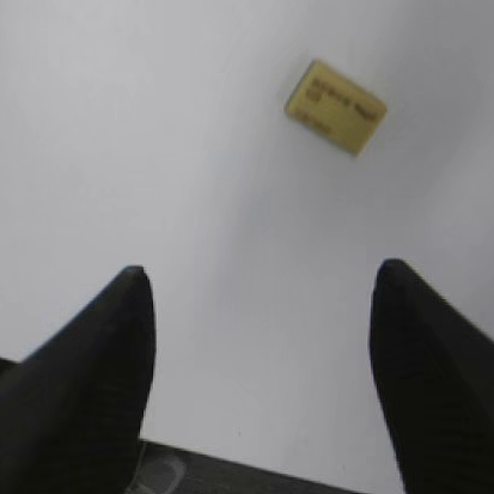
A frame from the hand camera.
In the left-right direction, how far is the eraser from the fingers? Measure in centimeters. right by 2.7
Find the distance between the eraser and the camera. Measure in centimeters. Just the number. 21.1
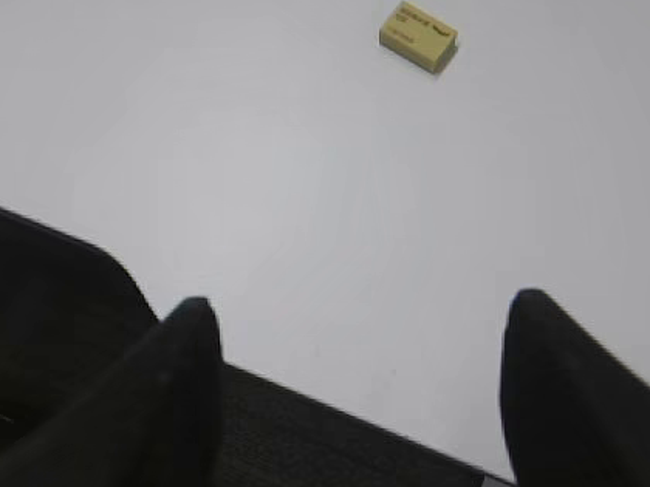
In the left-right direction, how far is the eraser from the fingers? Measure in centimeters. right by 3.0
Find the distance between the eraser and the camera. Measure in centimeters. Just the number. 36.0
